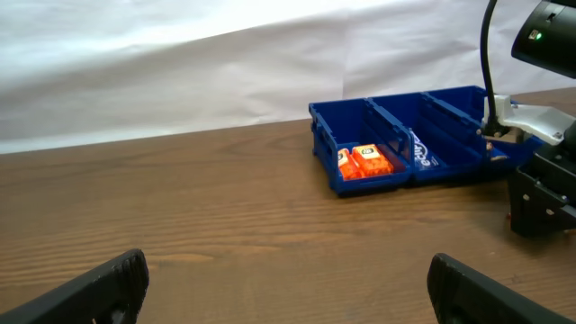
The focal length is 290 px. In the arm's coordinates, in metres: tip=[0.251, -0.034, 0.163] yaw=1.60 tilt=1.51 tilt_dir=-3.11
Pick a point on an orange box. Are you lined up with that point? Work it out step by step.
Orange box: at (374, 165)
Spot straight below the gripper: below the picture
Offset right in the picture ≈ 0.102 m
Offset up in the picture ≈ 0.284 m
Picture right, in the arm's axes = (cos(yaw), sin(yaw)) = (cos(1.60), sin(1.60)) = (-0.029, 1.000)
Picture up, in the arm's axes = (-sin(yaw), cos(yaw)) = (-1.000, -0.029)
Move = offset right × picture right + offset up × picture up = 0.102 × (-0.029, 1.000) + 0.284 × (-1.000, -0.029) = (-0.287, 0.094) m
New position = tip + move = (0.251, -0.034) + (-0.287, 0.094) = (-0.036, 0.060) m
Length of the move = √((-0.287)² + 0.094²) = 0.302 m
Lined up (within 0.02 m)? 0.302 ≥ 0.02, so no
